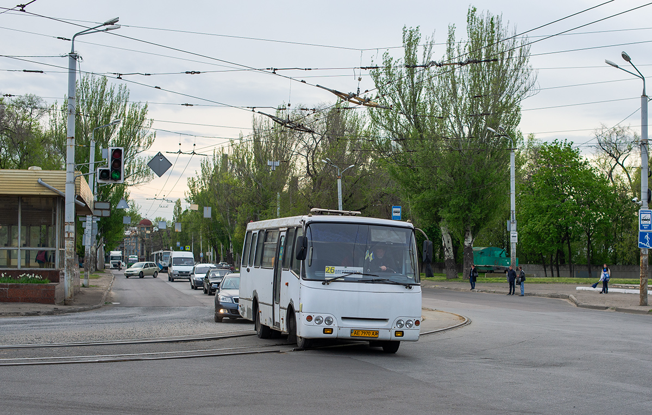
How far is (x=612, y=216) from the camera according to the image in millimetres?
66062

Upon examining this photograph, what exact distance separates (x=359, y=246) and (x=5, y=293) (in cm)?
1566

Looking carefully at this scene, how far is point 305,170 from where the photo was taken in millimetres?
50281

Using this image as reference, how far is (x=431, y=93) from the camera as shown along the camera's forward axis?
45688 mm

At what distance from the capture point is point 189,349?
12.2 m

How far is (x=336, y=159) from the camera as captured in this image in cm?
4794

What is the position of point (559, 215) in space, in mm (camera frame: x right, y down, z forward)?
(21628, 754, 61625)

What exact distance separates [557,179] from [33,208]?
5078 cm

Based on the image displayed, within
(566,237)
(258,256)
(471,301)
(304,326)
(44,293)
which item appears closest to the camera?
(304,326)

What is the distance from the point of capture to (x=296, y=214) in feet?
156

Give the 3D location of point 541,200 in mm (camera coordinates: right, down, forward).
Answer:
(20547, -672, 63406)

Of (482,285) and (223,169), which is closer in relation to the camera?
(482,285)

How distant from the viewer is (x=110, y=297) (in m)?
30.8

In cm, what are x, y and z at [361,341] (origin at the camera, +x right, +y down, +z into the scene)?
(74, 280, 1388)

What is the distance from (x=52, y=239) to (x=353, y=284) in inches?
662

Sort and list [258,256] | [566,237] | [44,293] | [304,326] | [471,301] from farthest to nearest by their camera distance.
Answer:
[566,237] > [471,301] > [44,293] > [258,256] > [304,326]

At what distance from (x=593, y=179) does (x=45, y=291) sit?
174 ft

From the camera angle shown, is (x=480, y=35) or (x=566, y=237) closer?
(x=480, y=35)

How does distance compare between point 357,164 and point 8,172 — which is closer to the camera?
point 8,172

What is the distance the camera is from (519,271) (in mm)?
36062

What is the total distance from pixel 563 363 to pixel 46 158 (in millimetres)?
52158

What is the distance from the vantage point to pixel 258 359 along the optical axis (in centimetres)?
1091

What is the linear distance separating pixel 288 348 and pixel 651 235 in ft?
58.5
